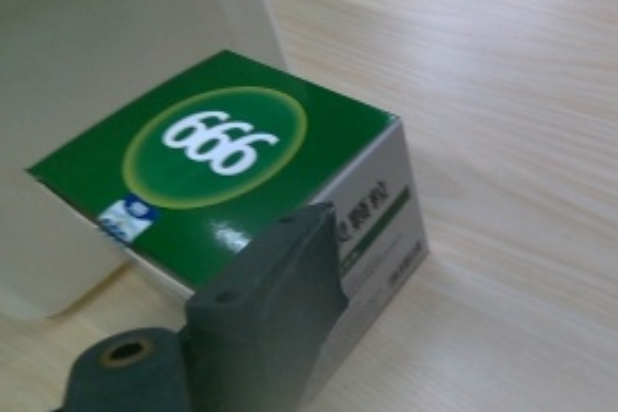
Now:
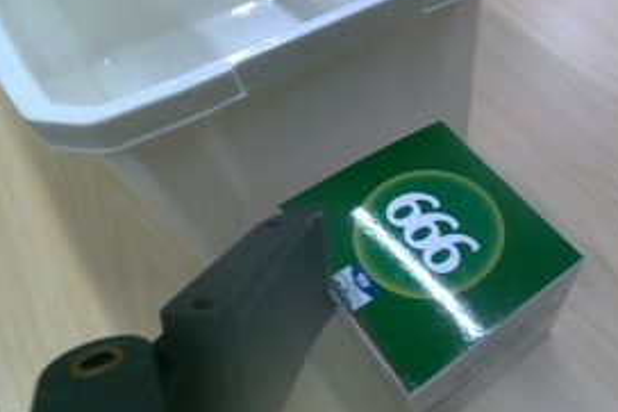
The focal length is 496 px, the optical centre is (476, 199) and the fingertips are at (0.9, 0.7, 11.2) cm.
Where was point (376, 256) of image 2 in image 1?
[152, 181]
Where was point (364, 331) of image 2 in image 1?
[145, 256]
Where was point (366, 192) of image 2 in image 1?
[138, 128]
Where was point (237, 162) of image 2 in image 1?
out of view
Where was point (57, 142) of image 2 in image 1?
out of view
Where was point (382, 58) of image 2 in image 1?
out of view
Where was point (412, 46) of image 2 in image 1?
out of view
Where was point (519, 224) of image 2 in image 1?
[323, 108]
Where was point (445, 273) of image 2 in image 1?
[239, 173]
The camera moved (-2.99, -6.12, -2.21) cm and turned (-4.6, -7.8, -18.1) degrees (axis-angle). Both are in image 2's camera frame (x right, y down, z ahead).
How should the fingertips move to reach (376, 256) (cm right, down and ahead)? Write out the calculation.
Same point in image 1: (152, 181)
Lens distortion: small
With the camera's turn undone = (152, 181) rotated by (4.6, 7.8, 18.1) degrees = (262, 60)
Shift in y = 60 - 256 = -196 px
Pixels from centre = 60 - 199 = -139 px
Depth = (focal length * move down - pixels from centre * move ahead) / shift = (496 * (-6.12) - (-139) * (-2.21)) / (-196) = (-3035.52 - 307.19) / (-196) = -3342.71 / (-196) = 17.1 cm
Right of the camera = (x - centre x) * depth / focal length = (376 - 476) * 17.1 / 496 = -3.4 cm
Down from the camera = (y - centre y) * depth / focal length = (256 - 199) * 17.1 / 496 = 2.0 cm
Offset = (right, down, depth) - fingertips = (-3.4, 2.0, 17.1) - (0.9, 0.7, 11.2) = (-4.3, 1.3, 5.9) cm
Between the fingers? no
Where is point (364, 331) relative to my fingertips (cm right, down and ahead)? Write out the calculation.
Same point in image 1: (145, 256)
Lens distortion: small
With the camera's turn undone = (145, 256) rotated by (4.6, 7.8, 18.1) degrees = (238, 126)
Shift in y = 126 - 331 = -205 px
Pixels from centre = 126 - 199 = -73 px
Depth = (focal length * move down - pixels from centre * move ahead) / shift = (496 * (-6.12) - (-73) * (-2.21)) / (-205) = (-3035.52 - 161.33) / (-205) = -3196.85 / (-205) = 15.6 cm
Right of the camera = (x - centre x) * depth / focal length = (364 - 476) * 15.6 / 496 = -3.5 cm
Down from the camera = (y - centre y) * depth / focal length = (331 - 199) * 15.6 / 496 = 4.2 cm
Offset = (right, down, depth) - fingertips = (-3.5, 4.2, 15.6) - (0.9, 0.7, 11.2) = (-4.4, 3.5, 4.4) cm
Between the fingers? no
